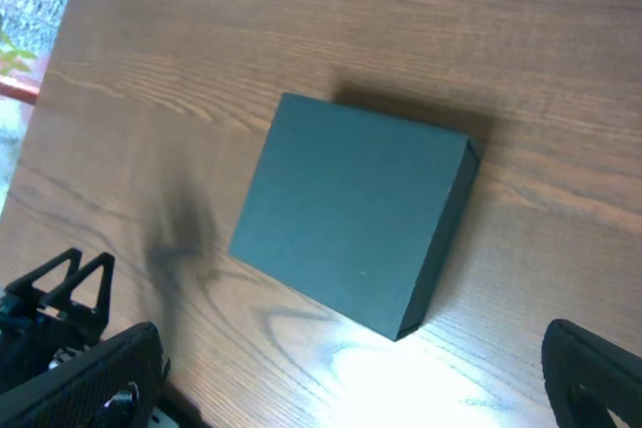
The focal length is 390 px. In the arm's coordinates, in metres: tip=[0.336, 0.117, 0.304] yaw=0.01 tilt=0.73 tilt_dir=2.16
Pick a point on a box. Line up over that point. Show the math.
Box: pixel (358, 192)
Going straight down, the gripper lands at: (491, 293)
Error right in the image ≈ -0.100 m
Error up in the image ≈ 0.091 m
Image right, in the arm's axes = (cos(yaw), sin(yaw)) = (cos(0.01), sin(0.01)) = (1.000, 0.010)
Image up, in the arm's axes = (-sin(yaw), cos(yaw)) = (-0.010, 1.000)
Move = error right · image right + error up · image up = -0.100 · (1.000, 0.010) + 0.091 · (-0.010, 1.000) = (-0.101, 0.090) m
Target = tip + move = (0.336, 0.117) + (-0.101, 0.090) = (0.235, 0.207) m
Length of the move = √((-0.101)² + 0.090²) = 0.135 m
Lined up before moving (within 0.02 m)? 0.135 ≥ 0.02, so no
